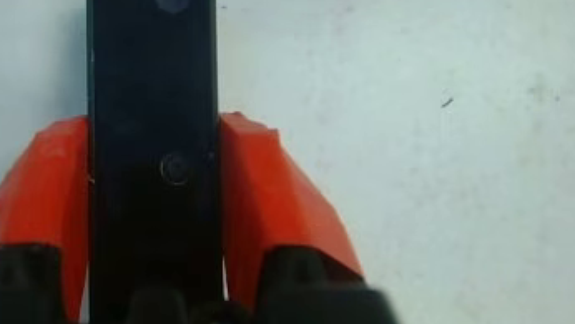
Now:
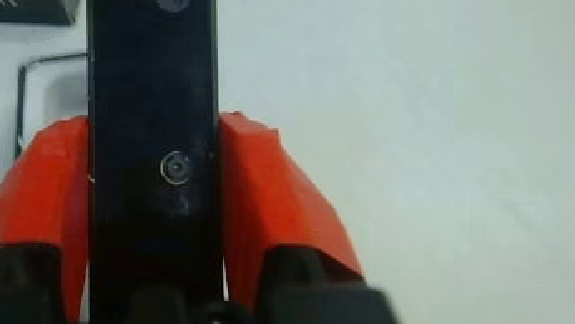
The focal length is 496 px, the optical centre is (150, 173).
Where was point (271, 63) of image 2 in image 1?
out of view
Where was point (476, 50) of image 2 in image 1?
out of view
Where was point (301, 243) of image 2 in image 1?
on the gripper
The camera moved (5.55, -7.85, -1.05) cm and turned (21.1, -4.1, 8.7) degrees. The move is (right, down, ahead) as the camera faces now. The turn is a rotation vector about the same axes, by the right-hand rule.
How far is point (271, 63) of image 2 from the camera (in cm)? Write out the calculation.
Match in image 1: out of view, so can't triangulate
Estimated depth ≈ 18.2 cm
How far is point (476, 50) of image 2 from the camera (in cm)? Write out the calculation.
Match in image 1: out of view, so can't triangulate
Estimated depth ≈ 17.7 cm
